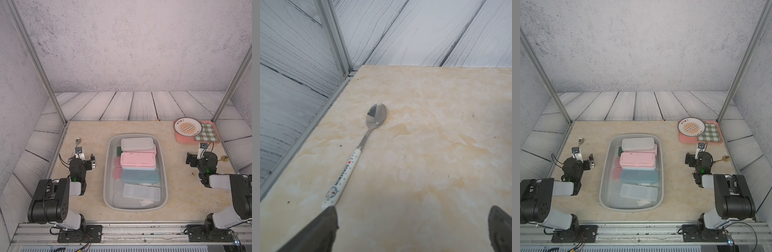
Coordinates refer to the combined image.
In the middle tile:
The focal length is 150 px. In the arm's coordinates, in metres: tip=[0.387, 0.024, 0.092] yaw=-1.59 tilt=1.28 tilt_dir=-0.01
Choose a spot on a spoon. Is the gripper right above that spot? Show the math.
Spoon: at (376, 116)
Where the gripper would land: (410, 242)
Error right in the picture ~ -0.053 m
Error up in the picture ~ 0.161 m
Picture right, in the arm's axes = (cos(yaw), sin(yaw)) = (cos(-1.59), sin(-1.59)) = (-0.019, -1.000)
Picture up, in the arm's axes = (-sin(yaw), cos(yaw)) = (1.000, -0.019)
Move = error right * picture right + error up * picture up = -0.053 * (-0.019, -1.000) + 0.161 * (1.000, -0.019) = (0.162, 0.050) m
Goal = tip + move = (0.387, 0.024) + (0.162, 0.050) = (0.549, 0.074) m
Distance to move = sqrt(0.162**2 + 0.050**2) = 0.170 m
Lined up (within 0.02 m)? 0.170 >= 0.02, so no
